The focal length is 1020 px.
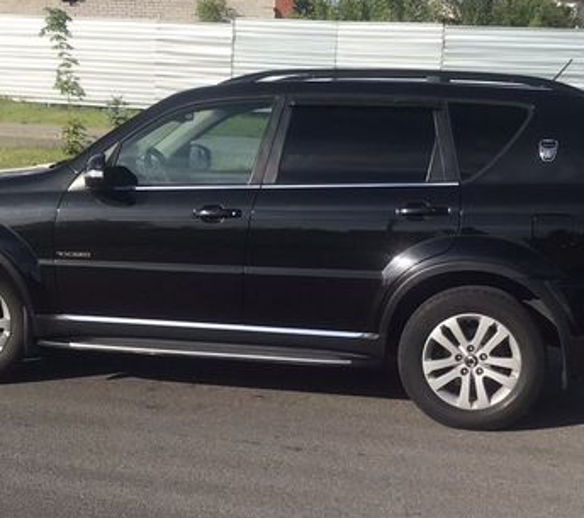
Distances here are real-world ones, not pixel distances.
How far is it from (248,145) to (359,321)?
1.14 metres

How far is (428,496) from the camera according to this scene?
448 centimetres

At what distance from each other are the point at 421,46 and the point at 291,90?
16826 millimetres

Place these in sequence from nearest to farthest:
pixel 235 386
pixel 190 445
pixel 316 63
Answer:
pixel 190 445, pixel 235 386, pixel 316 63

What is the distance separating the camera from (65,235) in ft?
17.9

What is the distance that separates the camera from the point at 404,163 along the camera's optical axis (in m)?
5.35

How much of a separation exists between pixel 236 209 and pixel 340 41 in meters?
17.2

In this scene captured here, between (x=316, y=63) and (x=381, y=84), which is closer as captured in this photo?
(x=381, y=84)

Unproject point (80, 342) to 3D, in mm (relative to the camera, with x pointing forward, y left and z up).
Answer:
(5560, 1157, -454)

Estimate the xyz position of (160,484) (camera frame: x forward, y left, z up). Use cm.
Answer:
(449, 58, -99)

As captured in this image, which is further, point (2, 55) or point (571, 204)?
point (2, 55)

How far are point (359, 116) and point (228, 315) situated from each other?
1.27 metres

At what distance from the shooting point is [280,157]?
543 centimetres

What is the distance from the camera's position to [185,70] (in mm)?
22464

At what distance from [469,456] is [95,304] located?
2102mm

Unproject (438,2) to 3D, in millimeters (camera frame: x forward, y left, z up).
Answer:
(53446, -7774, 13571)

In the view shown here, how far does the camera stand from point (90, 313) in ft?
18.1

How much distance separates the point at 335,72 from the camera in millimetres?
5849

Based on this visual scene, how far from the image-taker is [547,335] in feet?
17.4

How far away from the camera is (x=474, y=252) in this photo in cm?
514

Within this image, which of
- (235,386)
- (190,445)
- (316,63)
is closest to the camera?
(190,445)

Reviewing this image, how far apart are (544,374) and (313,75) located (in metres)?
2.07

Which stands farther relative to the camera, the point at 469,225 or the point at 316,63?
the point at 316,63
